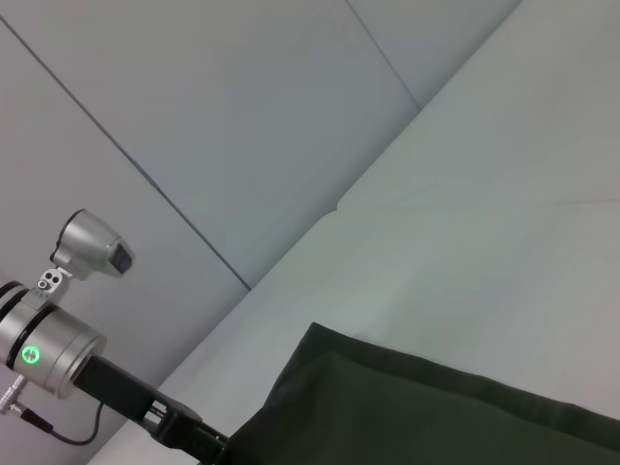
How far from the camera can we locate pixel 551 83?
0.744 meters

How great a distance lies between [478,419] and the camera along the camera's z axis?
0.412 m

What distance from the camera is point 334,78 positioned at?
36.68 inches

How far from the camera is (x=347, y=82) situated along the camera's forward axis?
37.05 inches

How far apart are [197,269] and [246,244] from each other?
76mm

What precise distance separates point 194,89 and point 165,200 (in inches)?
5.92

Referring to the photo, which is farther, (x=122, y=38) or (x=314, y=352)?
(x=122, y=38)

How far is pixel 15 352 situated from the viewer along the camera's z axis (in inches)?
17.94

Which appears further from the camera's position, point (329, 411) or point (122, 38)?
point (122, 38)

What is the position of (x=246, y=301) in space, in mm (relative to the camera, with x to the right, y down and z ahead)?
(-84, 91, 851)

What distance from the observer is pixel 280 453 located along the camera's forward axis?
0.515m

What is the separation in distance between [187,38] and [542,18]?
20.16 inches

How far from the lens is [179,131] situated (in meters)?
0.838

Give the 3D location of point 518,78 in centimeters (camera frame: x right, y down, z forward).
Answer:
(26.5, -19.5, 81.9)

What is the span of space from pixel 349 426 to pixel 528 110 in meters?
0.428

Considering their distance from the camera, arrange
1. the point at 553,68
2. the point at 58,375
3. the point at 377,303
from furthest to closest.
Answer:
the point at 553,68
the point at 377,303
the point at 58,375

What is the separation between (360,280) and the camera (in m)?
0.675

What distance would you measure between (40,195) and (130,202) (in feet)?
0.339

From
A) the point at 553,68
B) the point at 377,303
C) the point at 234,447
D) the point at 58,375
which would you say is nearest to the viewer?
the point at 58,375

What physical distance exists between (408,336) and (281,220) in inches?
15.97

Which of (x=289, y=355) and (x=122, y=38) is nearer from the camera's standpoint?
(x=289, y=355)

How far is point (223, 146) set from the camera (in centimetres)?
86.4

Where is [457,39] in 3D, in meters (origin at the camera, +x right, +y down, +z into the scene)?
(0.234, -0.306, 1.023)
